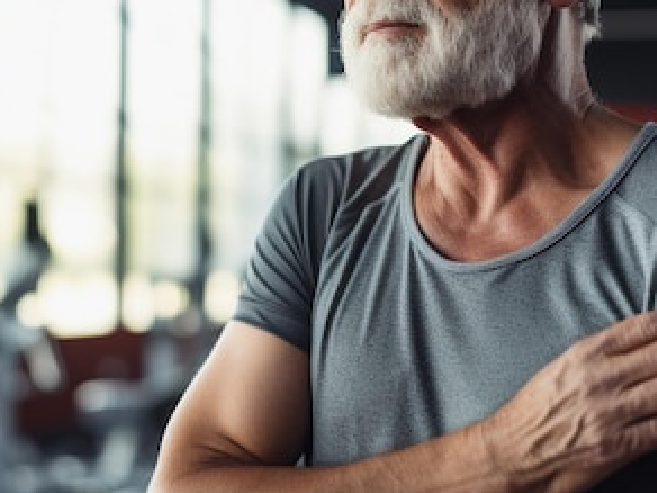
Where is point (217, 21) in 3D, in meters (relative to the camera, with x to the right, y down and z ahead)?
(-0.85, -1.71, 12.03)

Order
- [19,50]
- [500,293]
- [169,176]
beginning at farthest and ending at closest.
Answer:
[169,176]
[19,50]
[500,293]

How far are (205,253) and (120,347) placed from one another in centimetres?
354

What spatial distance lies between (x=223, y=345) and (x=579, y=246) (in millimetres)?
304

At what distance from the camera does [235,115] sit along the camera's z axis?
1250cm

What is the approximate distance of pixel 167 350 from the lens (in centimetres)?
713

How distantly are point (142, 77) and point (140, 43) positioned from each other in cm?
22

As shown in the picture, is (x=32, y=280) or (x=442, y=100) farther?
(x=32, y=280)

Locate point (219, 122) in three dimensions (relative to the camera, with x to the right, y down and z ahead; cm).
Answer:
(-83, -95, 1211)

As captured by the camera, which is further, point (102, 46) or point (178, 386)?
point (102, 46)

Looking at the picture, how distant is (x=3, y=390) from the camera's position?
17.8 ft

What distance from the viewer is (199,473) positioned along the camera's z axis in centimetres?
117

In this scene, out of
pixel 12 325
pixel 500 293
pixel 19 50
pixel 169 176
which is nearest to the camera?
pixel 500 293

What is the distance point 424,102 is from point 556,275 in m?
0.18

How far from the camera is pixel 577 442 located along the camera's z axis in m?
1.04

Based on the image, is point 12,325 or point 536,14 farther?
point 12,325

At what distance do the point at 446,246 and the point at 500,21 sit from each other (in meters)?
0.17

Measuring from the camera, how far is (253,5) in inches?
510

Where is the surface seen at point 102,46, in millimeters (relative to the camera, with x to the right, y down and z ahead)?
(-1405, -1244, 9811)

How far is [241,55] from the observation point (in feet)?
41.6

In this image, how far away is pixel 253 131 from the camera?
42.5ft

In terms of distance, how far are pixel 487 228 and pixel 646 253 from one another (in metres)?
0.15

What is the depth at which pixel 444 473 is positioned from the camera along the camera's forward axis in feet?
3.53
